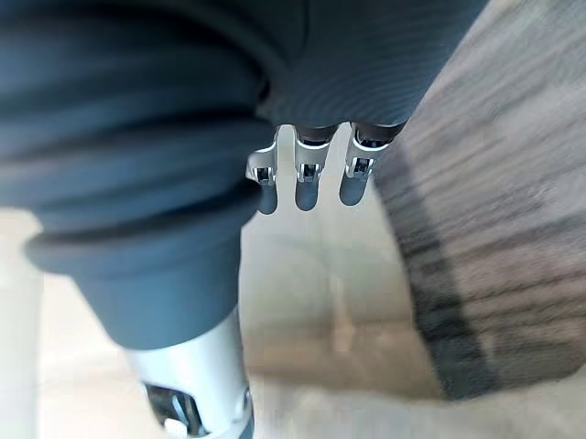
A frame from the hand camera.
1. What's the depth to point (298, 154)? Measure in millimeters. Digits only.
155
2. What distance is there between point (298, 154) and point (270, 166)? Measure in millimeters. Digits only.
18
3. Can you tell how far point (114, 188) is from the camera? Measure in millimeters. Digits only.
45
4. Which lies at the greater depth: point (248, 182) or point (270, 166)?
point (270, 166)
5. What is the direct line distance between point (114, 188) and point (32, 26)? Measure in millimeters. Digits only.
23
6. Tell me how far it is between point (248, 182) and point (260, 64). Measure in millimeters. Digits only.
24
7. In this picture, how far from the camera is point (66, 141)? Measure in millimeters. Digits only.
41
